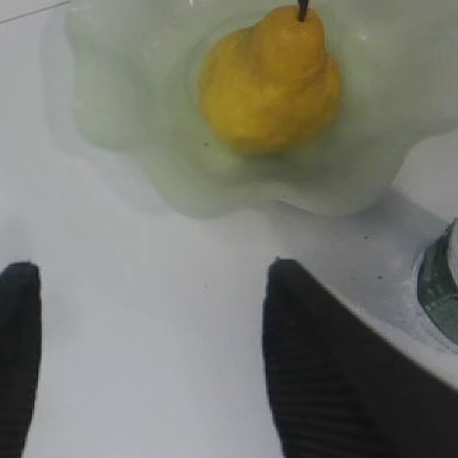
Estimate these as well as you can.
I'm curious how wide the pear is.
7.4 cm.
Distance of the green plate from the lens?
36.7 cm.
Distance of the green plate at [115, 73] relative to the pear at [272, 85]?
10.1 cm.
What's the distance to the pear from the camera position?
30.6 cm.
